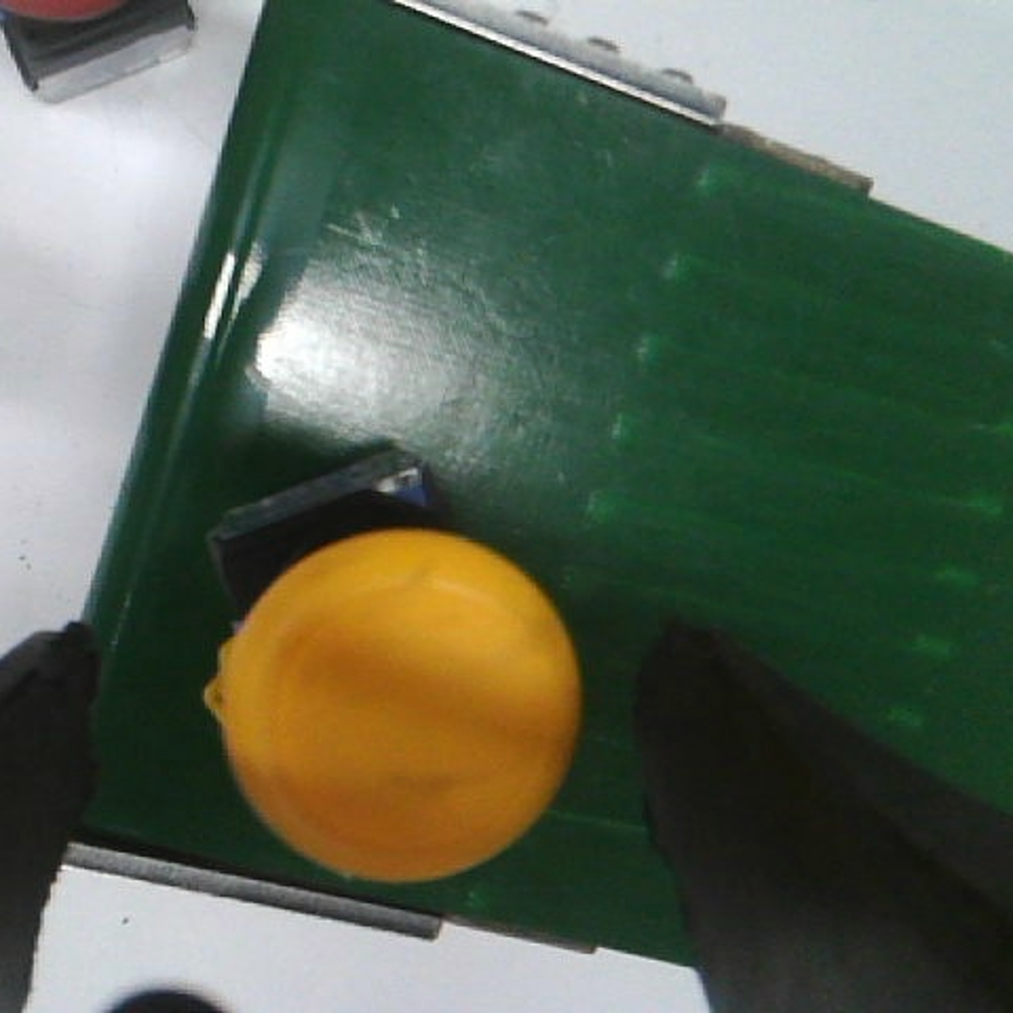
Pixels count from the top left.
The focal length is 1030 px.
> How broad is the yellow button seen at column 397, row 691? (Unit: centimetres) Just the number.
4.7
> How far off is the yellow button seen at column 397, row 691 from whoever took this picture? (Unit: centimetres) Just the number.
13.2
